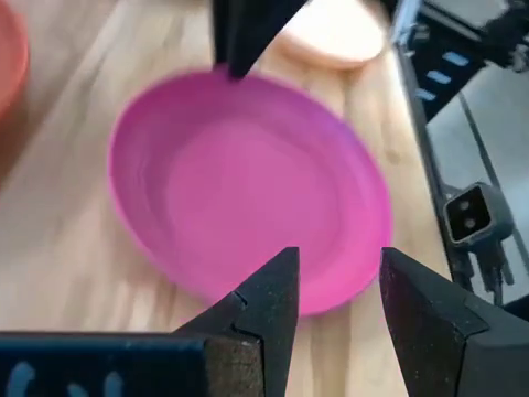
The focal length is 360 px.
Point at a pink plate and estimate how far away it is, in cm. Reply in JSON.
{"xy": [245, 175], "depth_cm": 26.0}
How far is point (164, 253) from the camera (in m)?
0.187
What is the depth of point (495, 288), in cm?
28.8
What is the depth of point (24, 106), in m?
0.214
